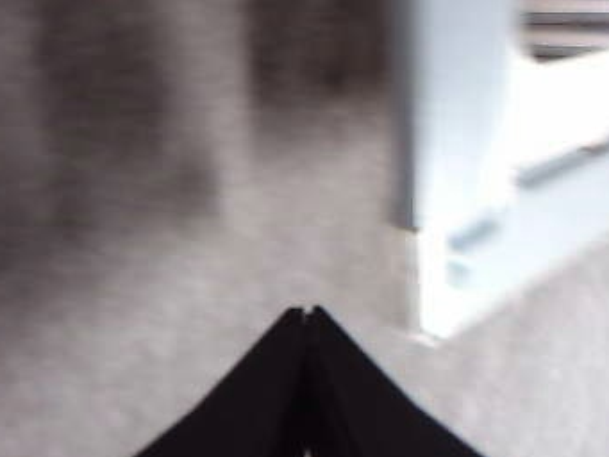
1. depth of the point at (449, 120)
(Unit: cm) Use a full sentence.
The range from the camera to the point at (449, 120) is 12.5 cm.
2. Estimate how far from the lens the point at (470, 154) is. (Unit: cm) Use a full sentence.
The depth of the point at (470, 154) is 13.2 cm.
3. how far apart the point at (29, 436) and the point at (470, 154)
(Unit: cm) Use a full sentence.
Taking depth into account, the point at (29, 436) and the point at (470, 154) are 8.4 cm apart.
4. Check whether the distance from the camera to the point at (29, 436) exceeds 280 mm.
no
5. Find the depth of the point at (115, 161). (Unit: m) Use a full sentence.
In this image, the depth of the point at (115, 161) is roughly 0.132 m.
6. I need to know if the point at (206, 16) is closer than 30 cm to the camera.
yes
